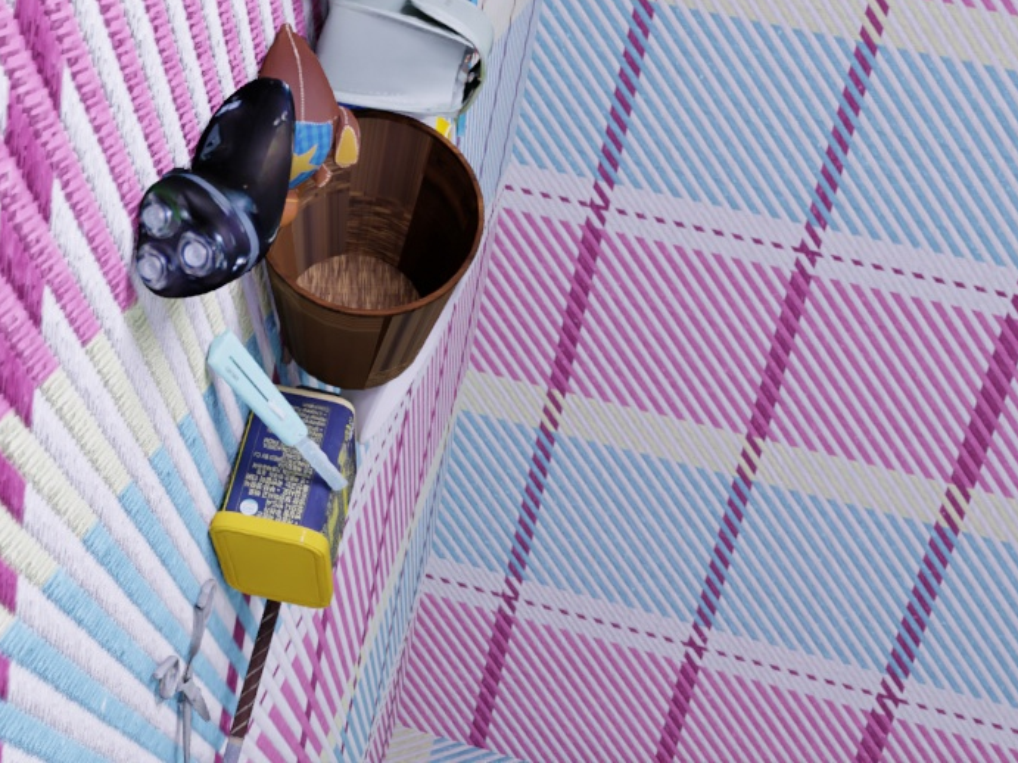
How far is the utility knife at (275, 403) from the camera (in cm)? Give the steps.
Opposite edges: (213, 340), (339, 492)
Physical size across the view ≈ 11.7 cm
Apparent size = sqrt((339 - 213)^2 + (492 - 340)^2) = 197 px
Focal length ≈ 1350 px
Depth = focal length * physical size / apparent size = 1350 * 11.7 / 197 = 80.2 cm
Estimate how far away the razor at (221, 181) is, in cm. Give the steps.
Opposite edges: (293, 101), (138, 280)
Physical size across the view ≈ 10.9 cm
Apparent size = sqrt((293 - 138)^2 + (280 - 101)^2) = 237 px
Depth = focal length * physical size / apparent size = 1350 * 10.9 / 237 = 62.1 cm
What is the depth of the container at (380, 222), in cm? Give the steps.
Opposite edges: (442, 133), (304, 370)
Physical size across the view ≈ 17.1 cm
Apparent size = sqrt((442 - 304)^2 + (370 - 133)^2) = 274 px
Depth = focal length * physical size / apparent size = 1350 * 17.1 / 274 = 84.3 cm
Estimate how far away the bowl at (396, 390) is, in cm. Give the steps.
Opposite edges: (342, 397), (463, 285)
Physical size across the view ≈ 12.1 cm
Apparent size = sqrt((463 - 342)^2 + (397 - 285)^2) = 165 px
Depth = focal length * physical size / apparent size = 1350 * 12.1 / 165 = 99.0 cm
